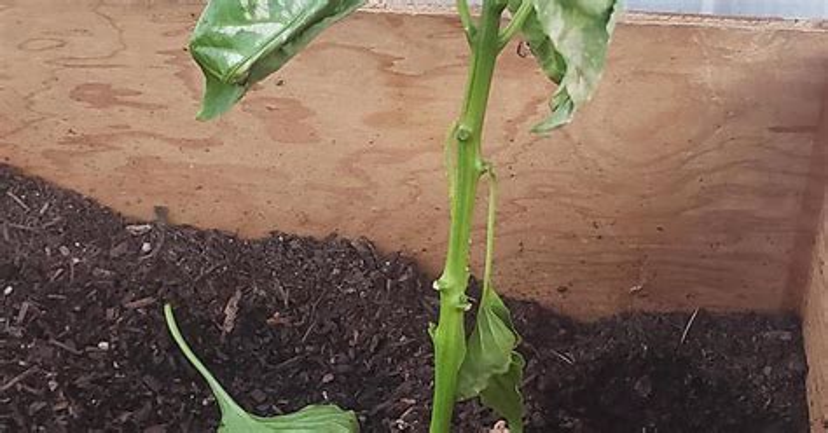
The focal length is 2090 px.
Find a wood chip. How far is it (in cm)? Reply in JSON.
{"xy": [231, 313], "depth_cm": 108.0}
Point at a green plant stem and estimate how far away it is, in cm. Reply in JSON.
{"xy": [489, 229], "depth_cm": 88.3}
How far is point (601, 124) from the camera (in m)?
1.057
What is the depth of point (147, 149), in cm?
110.0
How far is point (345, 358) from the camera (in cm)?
106.5
